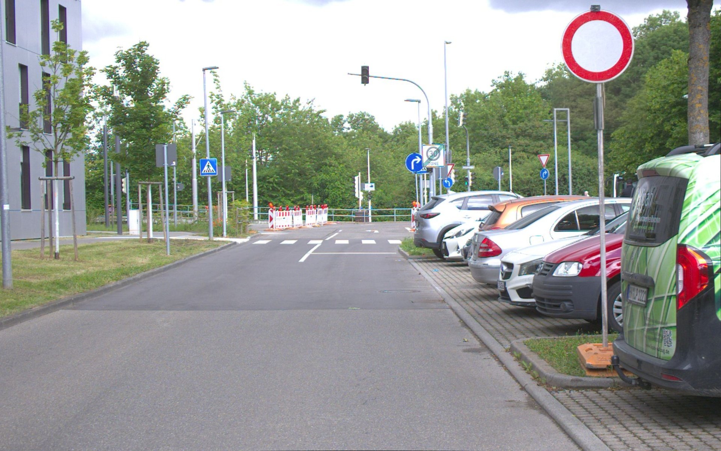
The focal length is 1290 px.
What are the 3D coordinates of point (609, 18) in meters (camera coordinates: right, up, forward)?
(2.05, 1.64, 10.48)

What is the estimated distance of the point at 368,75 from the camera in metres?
43.1

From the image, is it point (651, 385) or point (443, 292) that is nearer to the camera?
point (651, 385)

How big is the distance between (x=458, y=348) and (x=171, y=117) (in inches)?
1097

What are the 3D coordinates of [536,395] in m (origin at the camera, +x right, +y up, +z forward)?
(1.42, -1.38, 10.22)

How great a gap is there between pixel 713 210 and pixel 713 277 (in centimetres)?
42

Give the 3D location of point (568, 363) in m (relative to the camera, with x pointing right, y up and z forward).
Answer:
(1.85, -1.25, 11.33)

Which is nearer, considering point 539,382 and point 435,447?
point 435,447

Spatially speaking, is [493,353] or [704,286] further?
[493,353]

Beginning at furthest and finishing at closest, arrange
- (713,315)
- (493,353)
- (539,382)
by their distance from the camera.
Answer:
(493,353)
(539,382)
(713,315)

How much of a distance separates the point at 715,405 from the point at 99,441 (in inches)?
155

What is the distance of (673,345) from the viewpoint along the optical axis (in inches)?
322

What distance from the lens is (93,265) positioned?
88.2 feet

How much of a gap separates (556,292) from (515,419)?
438cm

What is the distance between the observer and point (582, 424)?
8.79 metres

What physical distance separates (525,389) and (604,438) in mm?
2426

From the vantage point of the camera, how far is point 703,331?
312 inches

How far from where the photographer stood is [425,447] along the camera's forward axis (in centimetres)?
826

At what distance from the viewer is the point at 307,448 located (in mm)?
8179

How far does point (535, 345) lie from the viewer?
12766 mm

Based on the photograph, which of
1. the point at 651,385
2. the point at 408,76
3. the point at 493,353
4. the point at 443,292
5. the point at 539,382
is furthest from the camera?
the point at 408,76

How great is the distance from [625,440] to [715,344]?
0.88m

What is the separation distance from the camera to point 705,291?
25.9 ft
